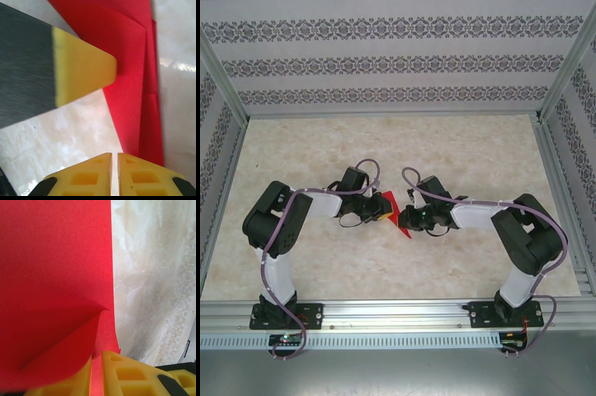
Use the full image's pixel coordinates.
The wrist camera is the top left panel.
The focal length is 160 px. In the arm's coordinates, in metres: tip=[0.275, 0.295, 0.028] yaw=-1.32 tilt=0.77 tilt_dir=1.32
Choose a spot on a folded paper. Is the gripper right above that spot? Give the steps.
Folded paper: pixel (126, 65)
Spot straight below the gripper: (129, 152)
Offset right in the image ~ 0.000 m
Offset up in the image ~ 0.056 m
Image right, in the arm's axes = (cos(yaw), sin(yaw)) = (cos(-1.32), sin(-1.32)) = (0.248, -0.969)
Image up, in the arm's axes = (-sin(yaw), cos(yaw)) = (0.969, 0.248)
Move = offset right * image right + offset up * image up = 0.000 * (0.248, -0.969) + 0.056 * (0.969, 0.248) = (0.054, 0.014) m
Target = tip + move = (0.275, 0.295) + (0.054, 0.014) = (0.329, 0.309) m
Distance to move = sqrt(0.054**2 + 0.014**2) = 0.056 m
Lined up (within 0.02 m)? 0.056 >= 0.02, so no
